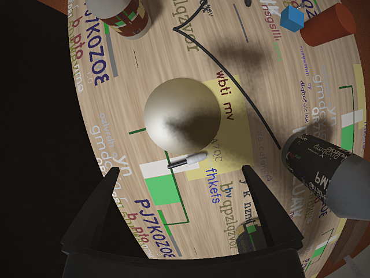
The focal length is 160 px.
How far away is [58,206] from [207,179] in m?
0.412

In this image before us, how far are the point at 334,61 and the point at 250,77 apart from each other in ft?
0.595

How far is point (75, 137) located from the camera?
46.6 centimetres

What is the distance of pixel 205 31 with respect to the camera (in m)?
0.184

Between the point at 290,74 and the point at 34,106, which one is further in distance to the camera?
the point at 34,106

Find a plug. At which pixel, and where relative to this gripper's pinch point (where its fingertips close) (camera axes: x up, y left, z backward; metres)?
(189, 160), offset (-0.007, -0.009, -0.100)

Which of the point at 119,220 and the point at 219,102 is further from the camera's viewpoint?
the point at 119,220

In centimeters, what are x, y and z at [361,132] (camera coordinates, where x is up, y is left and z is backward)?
(1.4, -37.6, -19.4)

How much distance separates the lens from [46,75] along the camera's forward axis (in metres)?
0.346

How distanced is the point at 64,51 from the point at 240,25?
613 mm

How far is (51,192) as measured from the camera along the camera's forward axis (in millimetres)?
315

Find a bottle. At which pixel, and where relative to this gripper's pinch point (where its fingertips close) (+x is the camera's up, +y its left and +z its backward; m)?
(330, 174), offset (-0.013, -0.148, 0.006)

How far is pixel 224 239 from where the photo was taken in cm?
26.8

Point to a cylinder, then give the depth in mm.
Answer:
[323,31], 122 mm

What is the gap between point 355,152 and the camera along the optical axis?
8.10 inches

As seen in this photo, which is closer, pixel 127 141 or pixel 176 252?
pixel 127 141

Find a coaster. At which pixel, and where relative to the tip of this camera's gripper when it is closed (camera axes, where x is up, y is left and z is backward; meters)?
(182, 116), offset (0.052, 0.000, -0.093)

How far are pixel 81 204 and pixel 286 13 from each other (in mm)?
669

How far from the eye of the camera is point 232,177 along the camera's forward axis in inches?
9.14

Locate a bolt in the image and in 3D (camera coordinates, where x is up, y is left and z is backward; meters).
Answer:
(300, 6), at (0.215, -0.188, -0.149)

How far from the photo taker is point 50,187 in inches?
12.46

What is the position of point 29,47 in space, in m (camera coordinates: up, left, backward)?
(0.271, 0.463, -0.264)

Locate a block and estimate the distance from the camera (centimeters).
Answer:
(292, 19), 14.3 centimeters
